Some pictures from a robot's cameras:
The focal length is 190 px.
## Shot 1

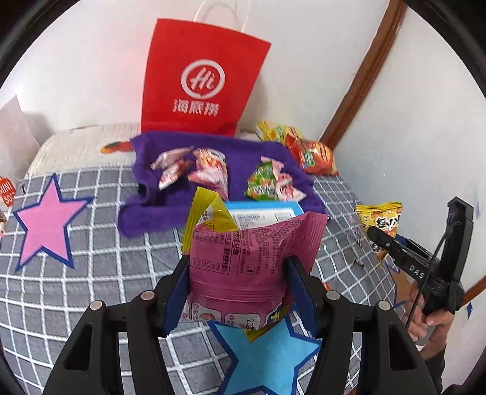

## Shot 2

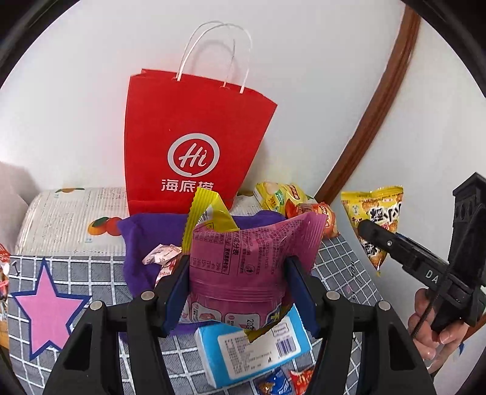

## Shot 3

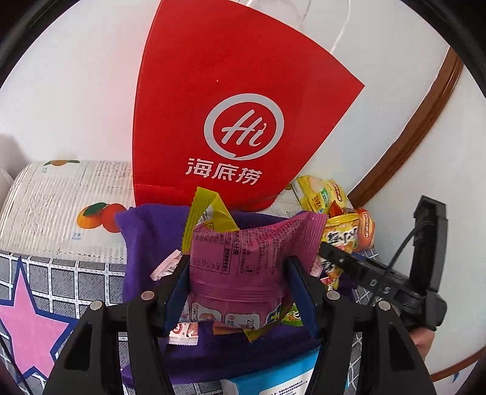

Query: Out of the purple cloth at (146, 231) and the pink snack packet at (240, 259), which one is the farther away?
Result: the purple cloth
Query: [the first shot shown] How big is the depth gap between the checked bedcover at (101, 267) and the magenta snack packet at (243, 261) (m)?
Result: 0.08 m
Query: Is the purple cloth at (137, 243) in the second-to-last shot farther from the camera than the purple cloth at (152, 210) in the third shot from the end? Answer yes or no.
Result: yes
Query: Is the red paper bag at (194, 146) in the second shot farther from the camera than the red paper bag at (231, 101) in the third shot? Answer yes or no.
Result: yes
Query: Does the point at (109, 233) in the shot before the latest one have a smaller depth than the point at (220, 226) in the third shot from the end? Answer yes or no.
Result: no
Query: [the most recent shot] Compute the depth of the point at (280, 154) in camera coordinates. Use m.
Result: 0.22 m
